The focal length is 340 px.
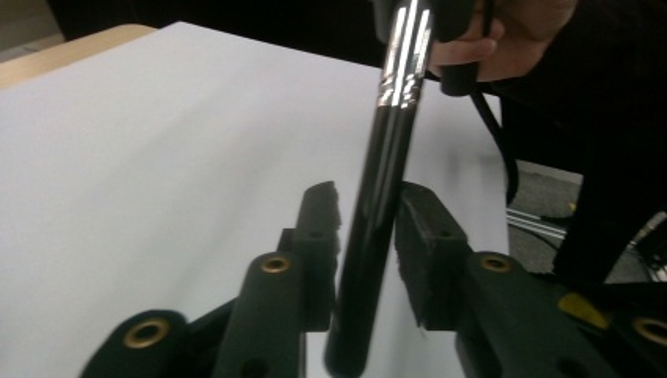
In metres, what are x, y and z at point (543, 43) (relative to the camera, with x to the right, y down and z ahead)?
(0.128, -0.088, 0.204)

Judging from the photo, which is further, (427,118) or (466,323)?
(427,118)

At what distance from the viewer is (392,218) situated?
0.091m

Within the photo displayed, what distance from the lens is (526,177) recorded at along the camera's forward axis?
57.67 inches

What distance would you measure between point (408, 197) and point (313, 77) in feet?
1.247

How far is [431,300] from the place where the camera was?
75 mm

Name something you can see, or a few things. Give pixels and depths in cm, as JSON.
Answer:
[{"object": "glossy handle", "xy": [386, 181], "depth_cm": 9.1}]

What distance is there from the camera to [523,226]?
1.216 metres

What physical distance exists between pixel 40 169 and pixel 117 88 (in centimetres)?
13.9

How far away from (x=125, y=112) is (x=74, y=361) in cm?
24.4

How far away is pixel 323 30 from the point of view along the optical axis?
976 millimetres

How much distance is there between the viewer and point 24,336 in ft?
0.572

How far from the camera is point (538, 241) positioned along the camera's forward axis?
3.878 ft

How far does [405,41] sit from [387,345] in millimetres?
164

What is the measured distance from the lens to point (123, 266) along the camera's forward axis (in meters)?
0.210

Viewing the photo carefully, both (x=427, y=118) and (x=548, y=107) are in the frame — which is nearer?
(x=548, y=107)

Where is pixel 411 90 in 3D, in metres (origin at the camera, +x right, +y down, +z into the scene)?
(0.021, -0.025, 0.088)

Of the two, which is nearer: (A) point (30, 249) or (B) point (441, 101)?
(A) point (30, 249)
